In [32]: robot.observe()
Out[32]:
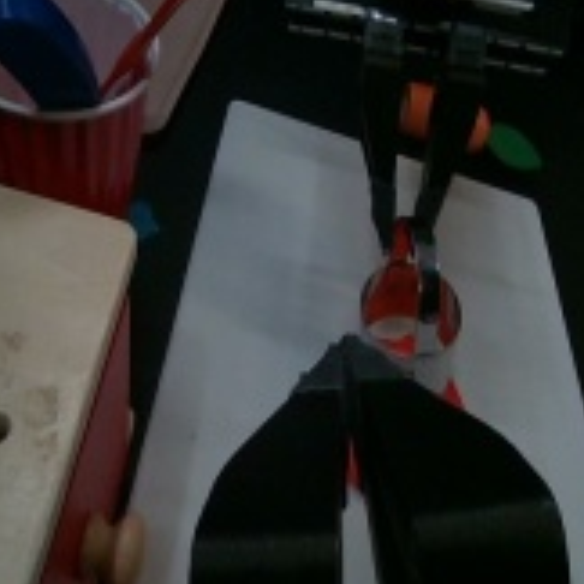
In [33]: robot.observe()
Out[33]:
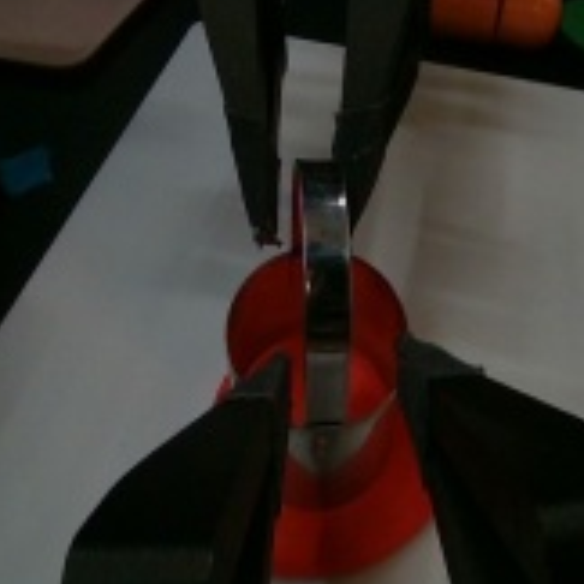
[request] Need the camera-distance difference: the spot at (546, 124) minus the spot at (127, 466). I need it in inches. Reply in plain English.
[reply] The gap is 3.5 inches.
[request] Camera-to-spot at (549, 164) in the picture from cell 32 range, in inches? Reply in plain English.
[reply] Estimated at 19.8 inches.
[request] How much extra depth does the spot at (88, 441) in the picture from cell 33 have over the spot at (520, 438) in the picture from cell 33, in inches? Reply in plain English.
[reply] Roughly 4.4 inches.
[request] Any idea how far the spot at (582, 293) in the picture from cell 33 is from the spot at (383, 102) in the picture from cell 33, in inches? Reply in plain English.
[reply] Straight line: 4.5 inches.
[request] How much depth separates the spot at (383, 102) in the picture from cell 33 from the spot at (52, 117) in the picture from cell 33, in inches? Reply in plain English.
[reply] The spot at (52, 117) in the picture from cell 33 sits 5.3 inches further back.
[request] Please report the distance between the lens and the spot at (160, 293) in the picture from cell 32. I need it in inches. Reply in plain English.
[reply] It's roughly 13.1 inches from the lens.
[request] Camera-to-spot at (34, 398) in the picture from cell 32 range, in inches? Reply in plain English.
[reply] 6.7 inches or so.
